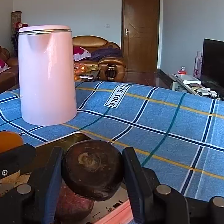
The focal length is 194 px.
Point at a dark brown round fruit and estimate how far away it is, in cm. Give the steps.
Position in the image: (93, 174)
Edge pixels: (62, 158), (122, 180)
Span in the image = √((122 − 62)² + (180 − 158)²) = 64 px
Physical span ≈ 3.7 cm
Depth = focal length × physical span / span in the image = 194 × 3.7 / 64 = 11.2 cm
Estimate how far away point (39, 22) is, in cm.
407.6
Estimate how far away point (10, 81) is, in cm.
243.6
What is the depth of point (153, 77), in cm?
396.8
